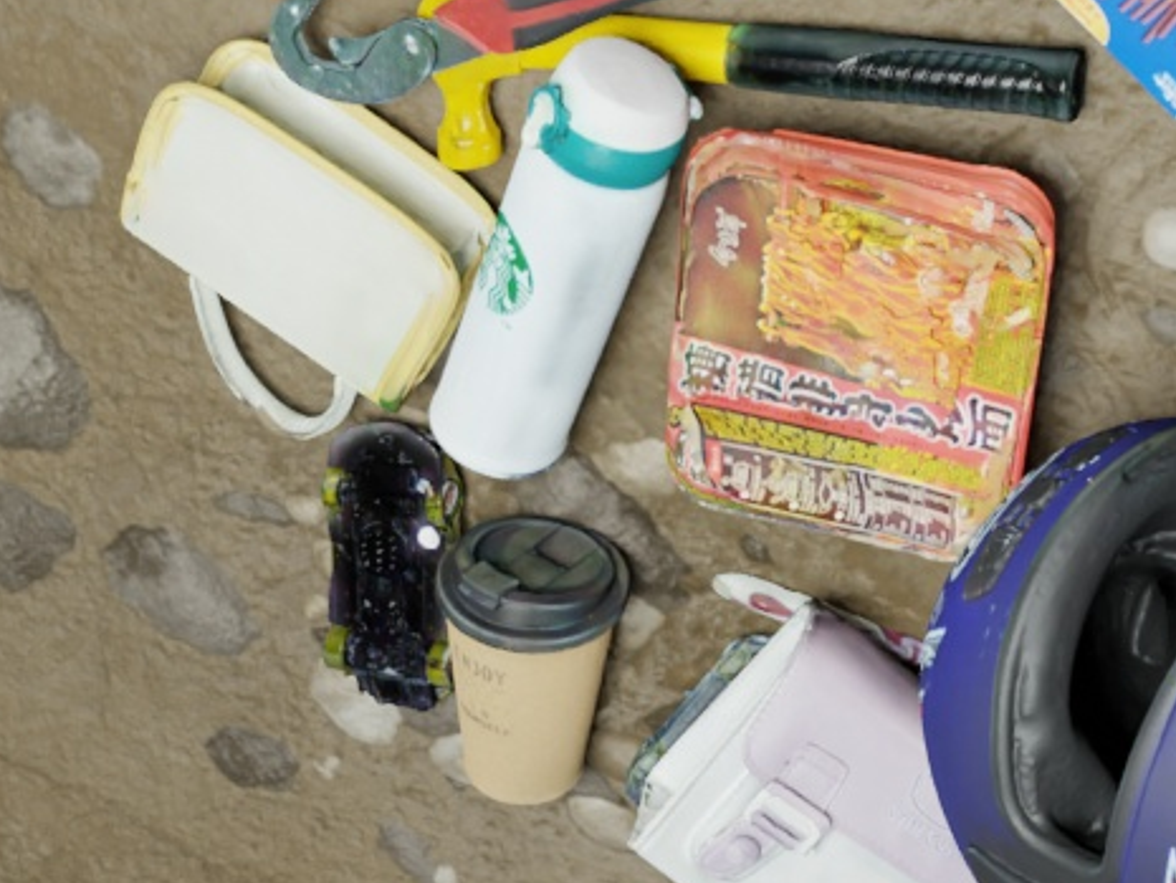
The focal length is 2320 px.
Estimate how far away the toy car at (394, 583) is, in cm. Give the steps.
Opposite edges: (394, 418), (394, 706)
Real span across the line of sight ~ 14.4 cm
Span in the image = 706 - 418 = 288 px
Distance from the camera = focal length * real span / span in the image = 2320 * 14.4 / 288 = 116.0 cm
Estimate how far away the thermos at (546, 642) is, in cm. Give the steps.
Opposite edges: (553, 517), (481, 795)
Real span across the line of sight ~ 14.1 cm
Span in the image = sqrt((553 - 481)**2 + (795 - 517)**2) = 287 px
Distance from the camera = focal length * real span / span in the image = 2320 * 14.1 / 287 = 114.0 cm
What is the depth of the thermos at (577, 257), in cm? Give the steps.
Opposite edges: (638, 43), (474, 474)
Real span across the line of sight ~ 20.4 cm
Span in the image = sqrt((638 - 474)**2 + (474 - 43)**2) = 461 px
Distance from the camera = focal length * real span / span in the image = 2320 * 20.4 / 461 = 102.7 cm
